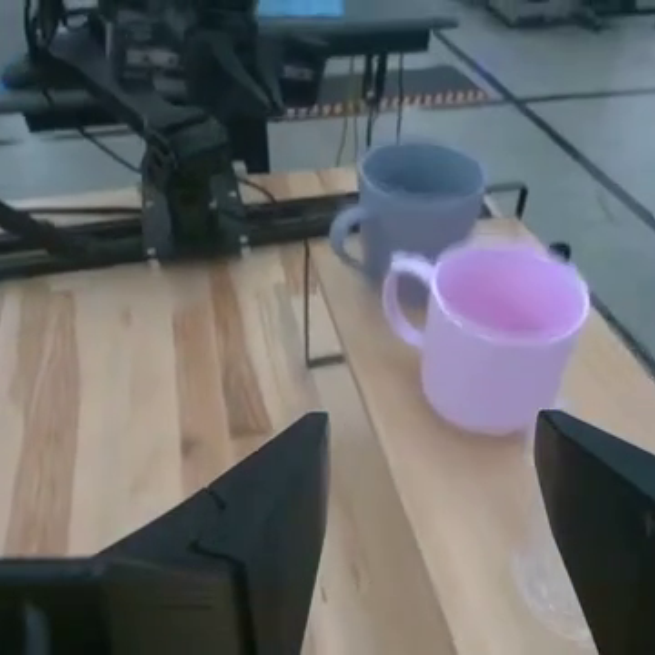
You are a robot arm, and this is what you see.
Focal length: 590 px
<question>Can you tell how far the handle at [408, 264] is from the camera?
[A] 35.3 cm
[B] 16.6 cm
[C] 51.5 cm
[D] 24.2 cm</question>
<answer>A</answer>
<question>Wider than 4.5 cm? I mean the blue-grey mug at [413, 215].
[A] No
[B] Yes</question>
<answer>B</answer>
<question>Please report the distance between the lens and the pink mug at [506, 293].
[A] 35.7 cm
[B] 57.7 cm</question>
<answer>A</answer>
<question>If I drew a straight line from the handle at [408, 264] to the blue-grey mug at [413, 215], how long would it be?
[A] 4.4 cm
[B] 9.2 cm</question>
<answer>A</answer>
